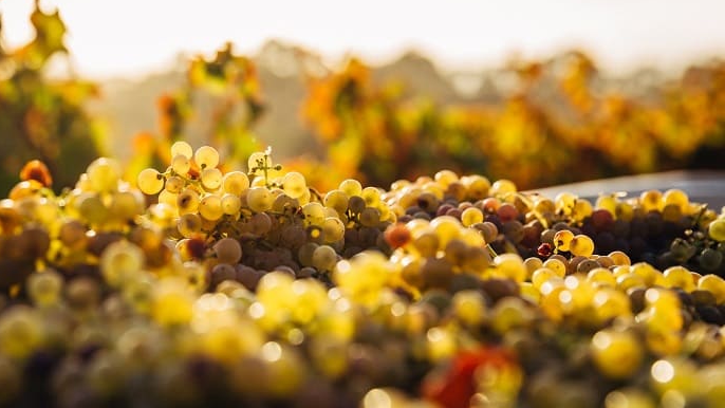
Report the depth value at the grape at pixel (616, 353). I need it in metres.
About 0.324 m.
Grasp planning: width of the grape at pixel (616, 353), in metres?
About 0.014 m.
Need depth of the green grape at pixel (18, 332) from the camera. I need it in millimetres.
About 320 mm.
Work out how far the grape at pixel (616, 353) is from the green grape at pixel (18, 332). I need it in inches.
About 6.1 in.
